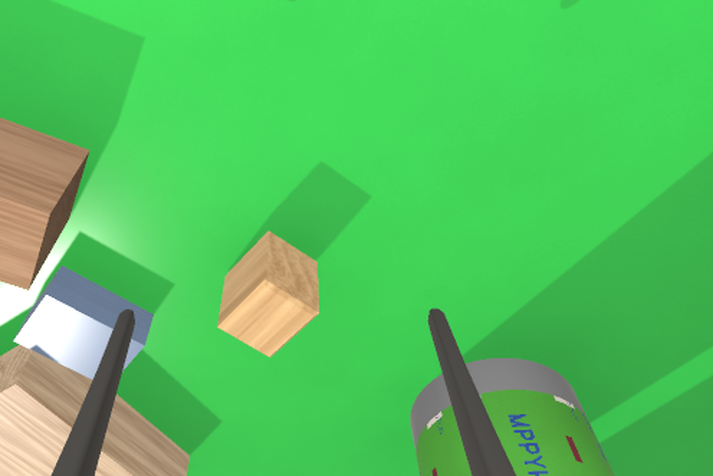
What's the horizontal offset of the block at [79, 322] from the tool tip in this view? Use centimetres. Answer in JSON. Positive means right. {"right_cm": -7.0}
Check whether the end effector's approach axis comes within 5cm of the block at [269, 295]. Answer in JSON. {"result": true}
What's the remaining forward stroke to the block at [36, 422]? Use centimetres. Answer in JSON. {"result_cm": 3.9}
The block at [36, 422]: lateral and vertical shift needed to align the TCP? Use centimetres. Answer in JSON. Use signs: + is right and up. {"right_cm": -9.0, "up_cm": -8.9}
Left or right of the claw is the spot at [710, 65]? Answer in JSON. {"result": "right"}
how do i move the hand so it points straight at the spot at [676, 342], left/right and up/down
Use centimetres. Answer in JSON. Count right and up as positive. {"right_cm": 14.9, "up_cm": -6.4}
